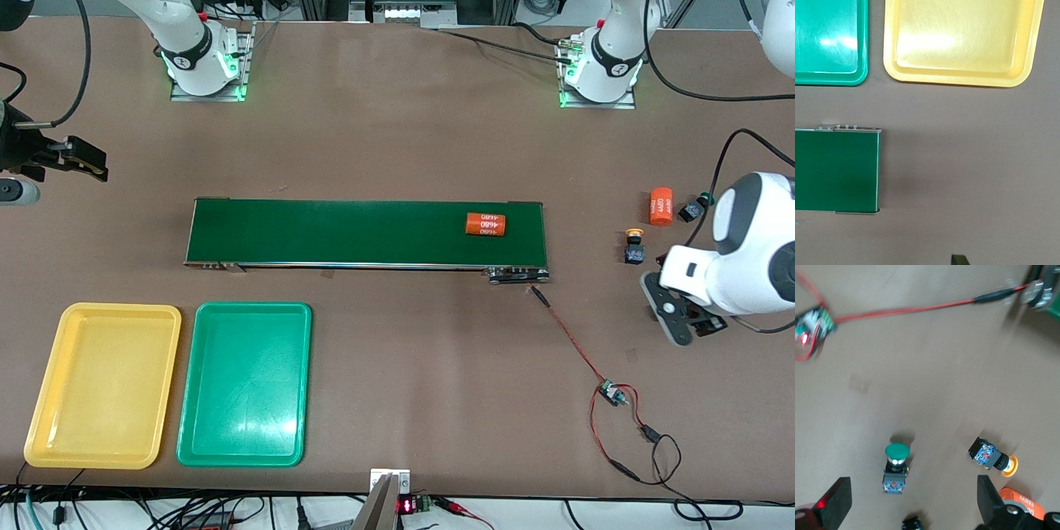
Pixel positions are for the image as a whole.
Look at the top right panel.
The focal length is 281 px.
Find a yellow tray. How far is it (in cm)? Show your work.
Position in the image: (959, 33)
Opposite edges: (884, 36), (1037, 36)
Span in pixels = 1037 - 884 = 153 px
Actual span ≈ 26.7 cm
Distance = focal length · actual span / span in pixels = 281 · 26.7 / 153 = 49.0 cm
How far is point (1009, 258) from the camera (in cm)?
63.1
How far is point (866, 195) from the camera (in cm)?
51.3
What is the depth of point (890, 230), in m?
0.610
